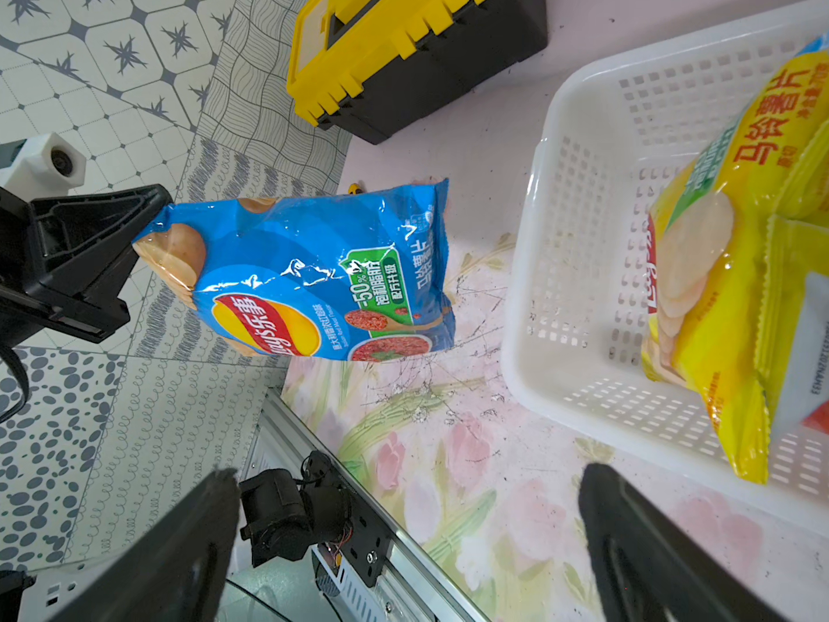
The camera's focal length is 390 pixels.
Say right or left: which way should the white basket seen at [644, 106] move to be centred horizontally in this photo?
left
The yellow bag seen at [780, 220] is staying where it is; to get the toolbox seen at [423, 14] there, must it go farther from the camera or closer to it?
closer
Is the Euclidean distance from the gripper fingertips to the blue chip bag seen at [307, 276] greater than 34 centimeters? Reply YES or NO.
NO
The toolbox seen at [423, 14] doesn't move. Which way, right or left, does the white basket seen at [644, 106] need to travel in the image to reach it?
left
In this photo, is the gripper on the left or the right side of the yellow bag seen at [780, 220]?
left
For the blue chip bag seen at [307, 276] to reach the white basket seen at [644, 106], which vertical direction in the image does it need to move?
up
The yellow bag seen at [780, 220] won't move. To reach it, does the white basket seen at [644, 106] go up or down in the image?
down
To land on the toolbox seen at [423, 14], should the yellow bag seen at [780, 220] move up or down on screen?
up
